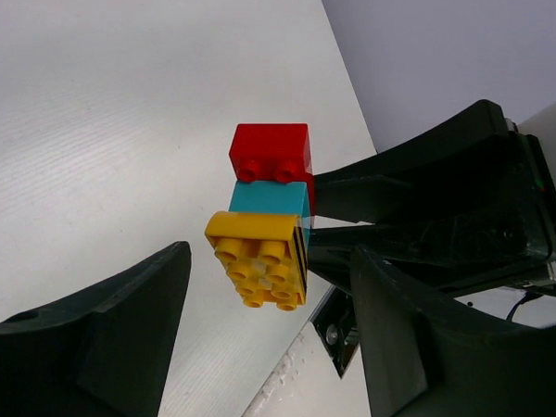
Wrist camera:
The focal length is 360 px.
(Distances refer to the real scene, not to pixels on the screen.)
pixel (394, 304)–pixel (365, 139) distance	613 millimeters
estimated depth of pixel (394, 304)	89 millimeters
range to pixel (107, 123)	322 millimeters
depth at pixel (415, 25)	583 millimeters
